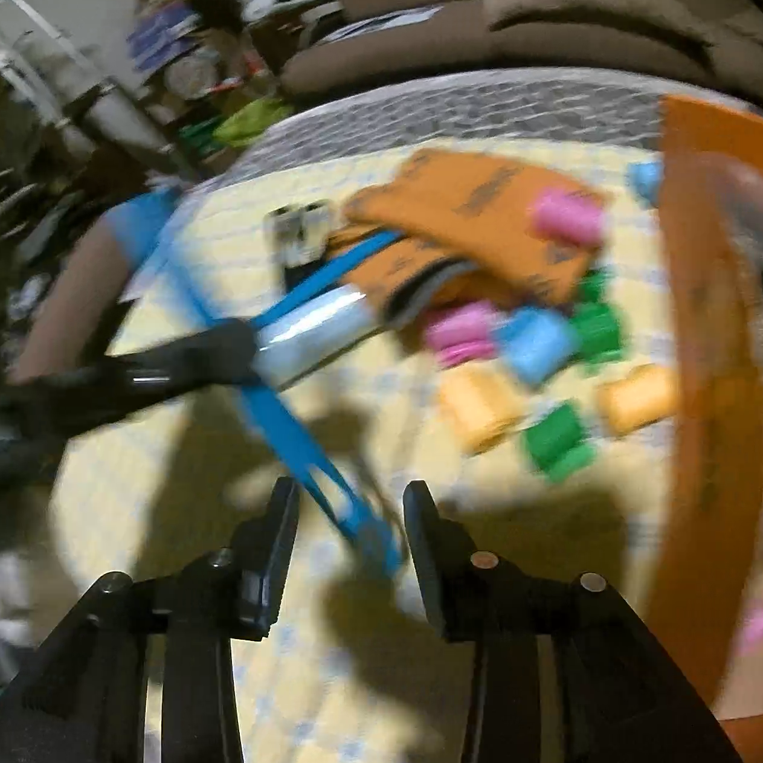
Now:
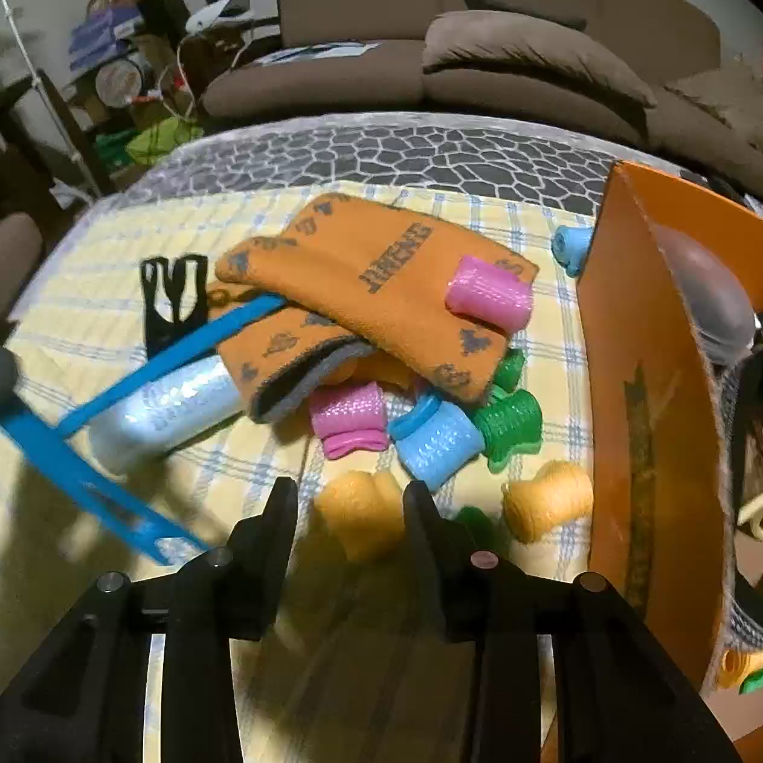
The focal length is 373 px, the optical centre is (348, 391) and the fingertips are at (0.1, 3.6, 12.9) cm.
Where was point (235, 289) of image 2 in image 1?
[353, 232]
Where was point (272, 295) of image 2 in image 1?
[388, 231]
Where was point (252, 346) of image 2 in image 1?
[375, 271]
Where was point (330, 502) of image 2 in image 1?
[444, 399]
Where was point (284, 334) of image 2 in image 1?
[401, 258]
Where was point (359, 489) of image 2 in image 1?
[469, 391]
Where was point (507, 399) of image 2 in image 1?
[594, 310]
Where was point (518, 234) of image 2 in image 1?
[596, 172]
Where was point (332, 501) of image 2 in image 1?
[446, 398]
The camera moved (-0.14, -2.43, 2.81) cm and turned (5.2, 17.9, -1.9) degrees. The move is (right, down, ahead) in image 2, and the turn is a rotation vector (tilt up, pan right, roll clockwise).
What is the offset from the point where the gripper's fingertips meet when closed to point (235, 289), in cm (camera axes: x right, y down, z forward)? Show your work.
In image 1: (353, 232)
Lens distortion: too large to triangulate
Depth by eye ≈ 17.0 cm
Right of the camera ≈ -5.5 cm
Down from the camera ≈ -4.9 cm
Offset = (right, down, depth) - fingertips = (-5.5, -4.9, 17.0) - (0.1, 3.6, 12.9) = (-5.6, -8.5, 4.1) cm
Between the fingers? no
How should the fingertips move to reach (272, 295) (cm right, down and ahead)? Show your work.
In image 1: (388, 231)
Lens distortion: too large to triangulate
Depth by eye ≈ 15.0 cm
Right of the camera ≈ -3.2 cm
Down from the camera ≈ -4.0 cm
Offset = (right, down, depth) - fingertips = (-3.2, -4.0, 15.0) - (0.1, 3.6, 12.9) = (-3.3, -7.6, 2.1) cm
Between the fingers? no
